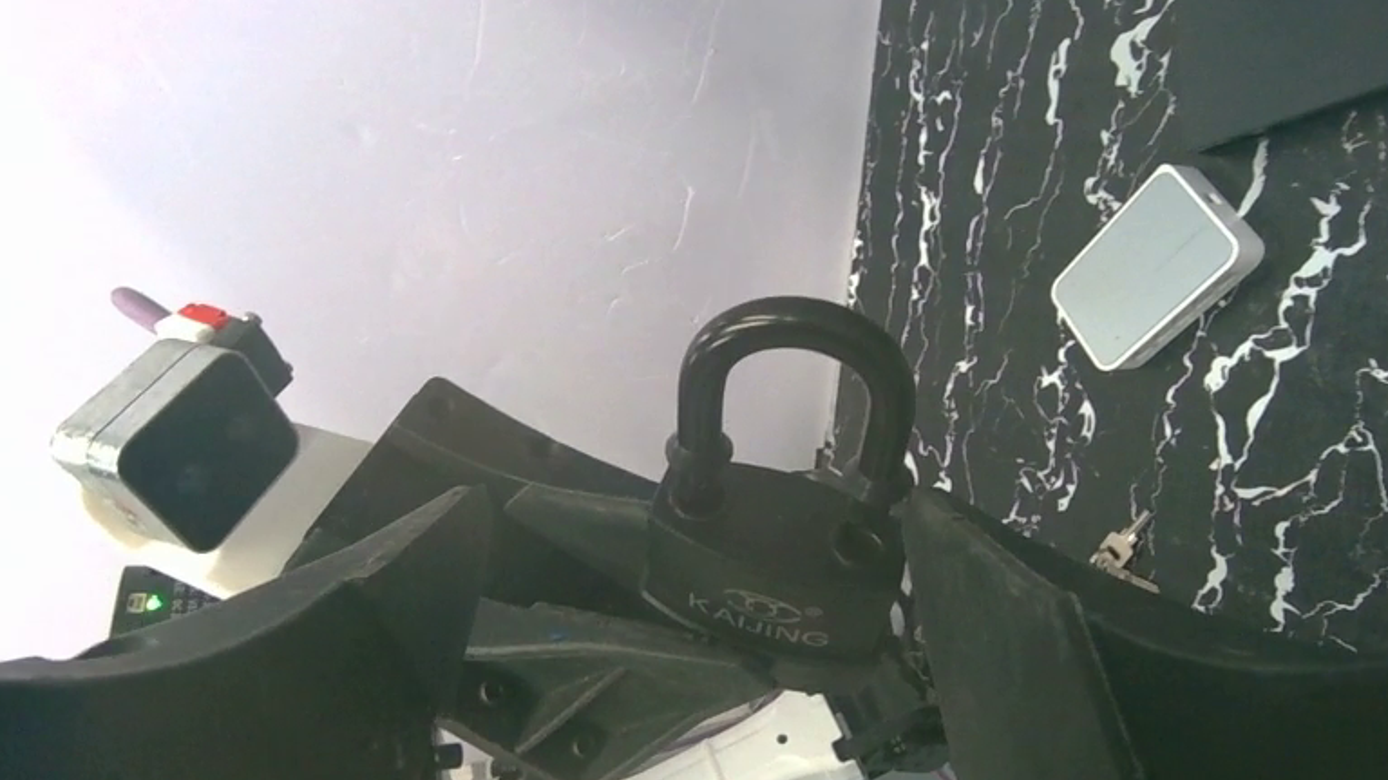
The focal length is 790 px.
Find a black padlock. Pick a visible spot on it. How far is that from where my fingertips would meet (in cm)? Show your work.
Where the fingertips would meet: pixel (665, 495), depth ≈ 14.9 cm
Black padlock: pixel (771, 570), depth ≈ 15.5 cm
Ahead = object depth − fingertip depth = 15.5 − 14.9 = 0.6 cm
Right of the fingertips ≈ 2.1 cm
Down from the fingertips ≈ 1.6 cm
Straight-line distance = √(ahead² + right² + down²) = √(0.6² + 2.1² + 1.6²) = 2.7 cm
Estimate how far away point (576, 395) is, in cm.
72.4
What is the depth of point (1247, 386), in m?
0.41
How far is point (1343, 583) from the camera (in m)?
0.37
